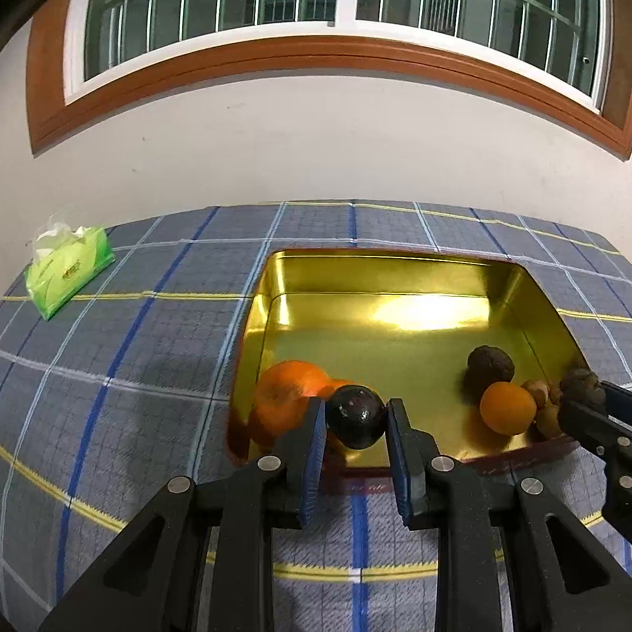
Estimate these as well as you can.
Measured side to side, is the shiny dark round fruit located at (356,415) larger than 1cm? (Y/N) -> Y.
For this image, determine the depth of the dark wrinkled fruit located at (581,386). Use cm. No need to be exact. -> Approximately 13cm.
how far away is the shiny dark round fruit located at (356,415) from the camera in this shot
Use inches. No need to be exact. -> Approximately 4in.
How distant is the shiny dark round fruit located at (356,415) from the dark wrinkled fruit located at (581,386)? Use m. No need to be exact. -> Approximately 0.12m.
